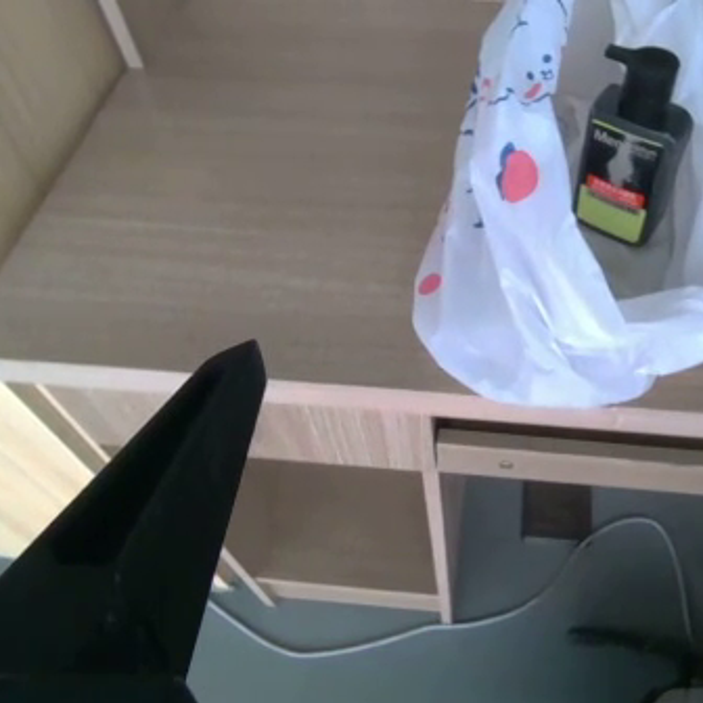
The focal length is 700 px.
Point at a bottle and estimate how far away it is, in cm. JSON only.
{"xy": [639, 128], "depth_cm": 43.8}
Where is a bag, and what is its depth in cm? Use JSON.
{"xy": [559, 316], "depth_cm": 35.9}
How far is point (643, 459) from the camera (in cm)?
53.3
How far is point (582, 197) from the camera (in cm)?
50.4
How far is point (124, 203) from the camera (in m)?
0.539
